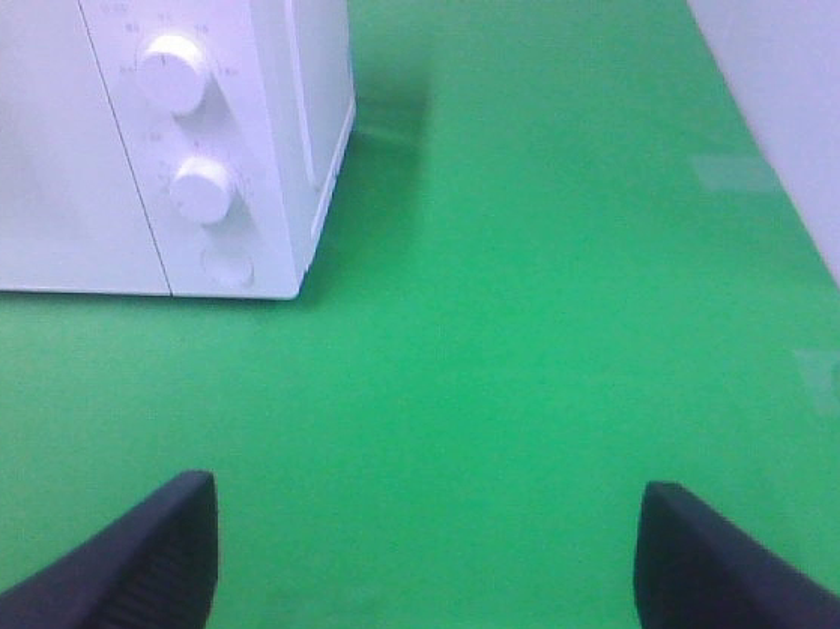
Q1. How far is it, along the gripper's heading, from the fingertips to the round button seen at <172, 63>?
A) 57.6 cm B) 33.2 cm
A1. B) 33.2 cm

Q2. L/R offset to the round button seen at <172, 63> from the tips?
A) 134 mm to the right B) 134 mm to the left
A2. B) 134 mm to the left

